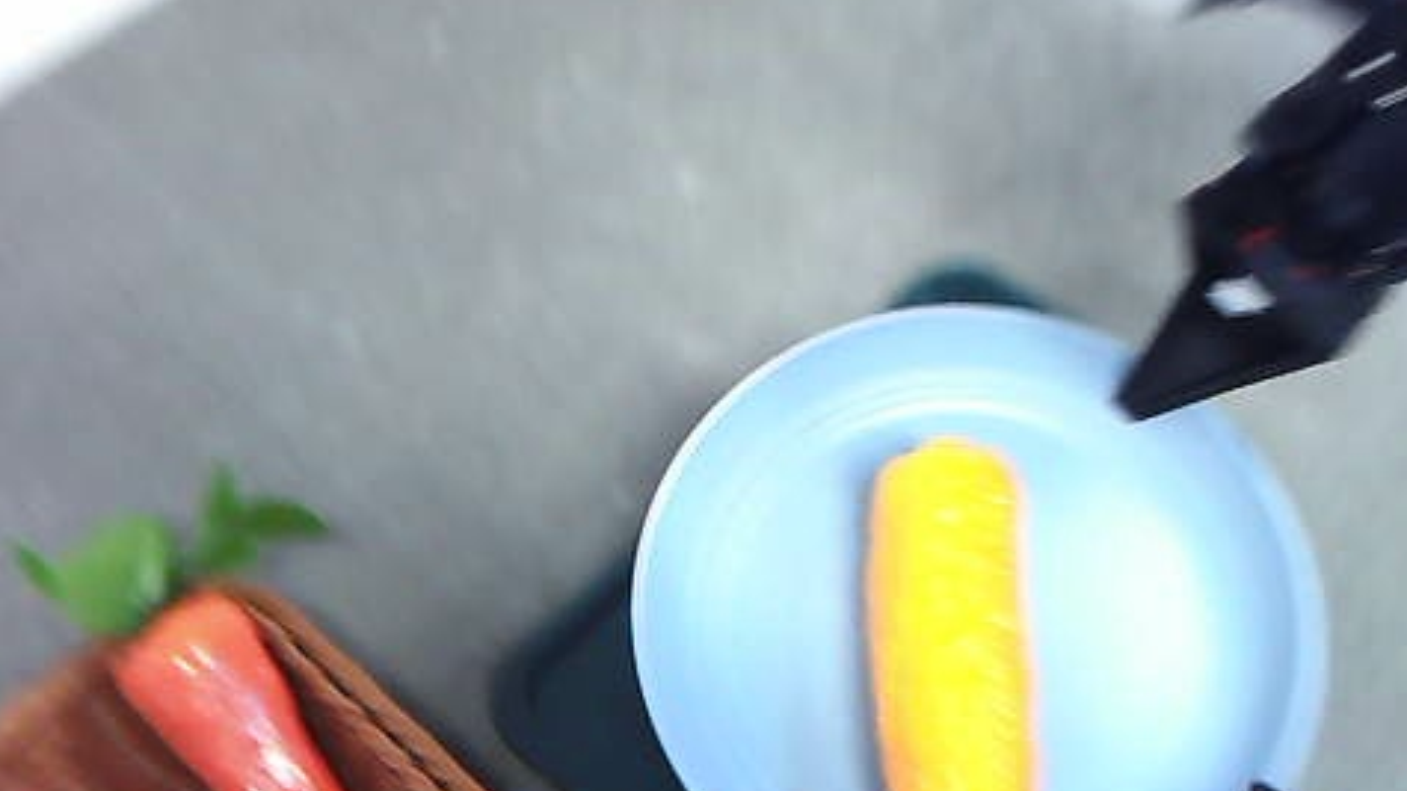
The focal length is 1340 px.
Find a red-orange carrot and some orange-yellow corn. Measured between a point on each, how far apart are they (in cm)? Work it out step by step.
Red-orange carrot: pixel (247, 742), depth: about 40.1 cm
Orange-yellow corn: pixel (955, 676), depth: about 39.4 cm
Offset in the image plane: about 21.1 cm
Depth offset = 40.1 - 39.4 = 0.7 cm
Straight-line distance = sqrt(offset in the image plane^2 + depth offset^2) = sqrt(21.1^2 + 0.7^2) = 21.1 cm
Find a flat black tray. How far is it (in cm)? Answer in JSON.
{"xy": [593, 742], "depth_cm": 46.4}
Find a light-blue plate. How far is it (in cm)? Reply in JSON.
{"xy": [1171, 653], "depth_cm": 45.1}
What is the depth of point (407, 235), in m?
0.590
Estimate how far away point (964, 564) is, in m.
0.408
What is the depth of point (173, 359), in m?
0.554
